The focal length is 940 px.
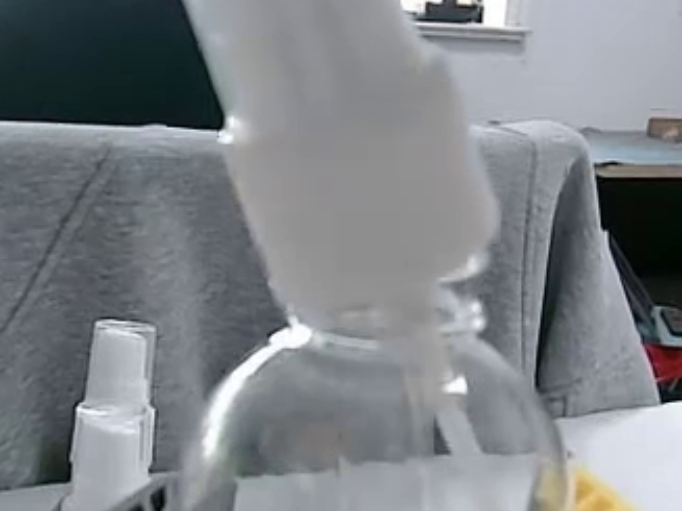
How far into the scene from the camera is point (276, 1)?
112 mm

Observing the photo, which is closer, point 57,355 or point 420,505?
point 420,505

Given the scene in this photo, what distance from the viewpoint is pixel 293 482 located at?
0.13 meters

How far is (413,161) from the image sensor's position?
116mm

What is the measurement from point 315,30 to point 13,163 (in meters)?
0.35

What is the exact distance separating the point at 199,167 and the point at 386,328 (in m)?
0.35

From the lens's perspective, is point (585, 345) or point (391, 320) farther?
point (585, 345)

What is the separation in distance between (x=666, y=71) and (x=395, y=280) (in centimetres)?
315.2

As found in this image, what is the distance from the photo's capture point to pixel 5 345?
457mm

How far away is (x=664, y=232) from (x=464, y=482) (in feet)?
7.68

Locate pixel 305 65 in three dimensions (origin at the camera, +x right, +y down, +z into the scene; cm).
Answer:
(-0.4, -2.3, 11.3)

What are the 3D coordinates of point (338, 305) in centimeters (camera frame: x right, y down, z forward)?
(0.0, 0.7, 12.3)

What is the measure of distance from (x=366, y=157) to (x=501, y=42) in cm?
295.9

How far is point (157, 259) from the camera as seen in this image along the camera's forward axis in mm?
466

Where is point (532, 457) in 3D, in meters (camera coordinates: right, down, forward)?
(0.027, 0.029, 0.132)

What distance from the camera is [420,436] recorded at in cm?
12.4

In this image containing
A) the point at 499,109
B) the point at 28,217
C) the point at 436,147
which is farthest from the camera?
the point at 499,109

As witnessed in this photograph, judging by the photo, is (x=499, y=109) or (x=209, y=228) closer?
(x=209, y=228)

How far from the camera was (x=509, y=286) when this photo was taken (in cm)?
53.5

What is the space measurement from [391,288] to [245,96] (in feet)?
0.10

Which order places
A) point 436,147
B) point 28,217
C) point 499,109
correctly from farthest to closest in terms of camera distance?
point 499,109
point 28,217
point 436,147

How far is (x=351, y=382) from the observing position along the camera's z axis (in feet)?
0.41

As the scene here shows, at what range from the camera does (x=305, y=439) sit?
12.6 centimetres
